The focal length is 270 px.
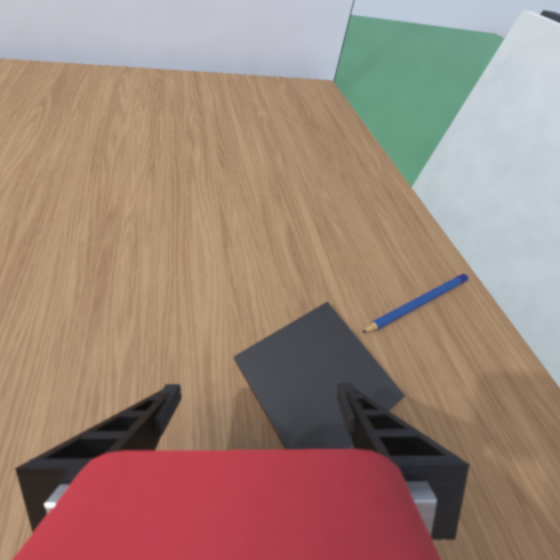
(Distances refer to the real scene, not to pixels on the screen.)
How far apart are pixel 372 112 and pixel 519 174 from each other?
1.755 metres

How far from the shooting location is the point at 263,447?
0.515 feet

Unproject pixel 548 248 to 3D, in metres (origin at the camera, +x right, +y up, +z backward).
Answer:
(0.470, 0.056, -0.469)

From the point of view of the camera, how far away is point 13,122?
292mm

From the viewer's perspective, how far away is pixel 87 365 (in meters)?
0.169

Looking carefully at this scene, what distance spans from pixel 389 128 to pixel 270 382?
2.110 m

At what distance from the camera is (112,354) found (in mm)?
174

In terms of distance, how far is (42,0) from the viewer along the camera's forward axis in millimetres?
345

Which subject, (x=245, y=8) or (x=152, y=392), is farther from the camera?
(x=245, y=8)

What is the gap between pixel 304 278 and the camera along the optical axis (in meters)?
0.227

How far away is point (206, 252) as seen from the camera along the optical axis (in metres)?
0.229

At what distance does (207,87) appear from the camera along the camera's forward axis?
1.306ft

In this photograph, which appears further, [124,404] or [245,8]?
[245,8]

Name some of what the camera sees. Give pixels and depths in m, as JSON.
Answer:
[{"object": "tile", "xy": [310, 378], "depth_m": 0.174}, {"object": "pen", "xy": [415, 303], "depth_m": 0.217}]

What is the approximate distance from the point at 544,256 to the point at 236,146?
55.9cm

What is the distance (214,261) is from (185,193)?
89 millimetres

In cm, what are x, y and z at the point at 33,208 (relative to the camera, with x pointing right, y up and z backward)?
(-21.1, 6.1, -23.1)
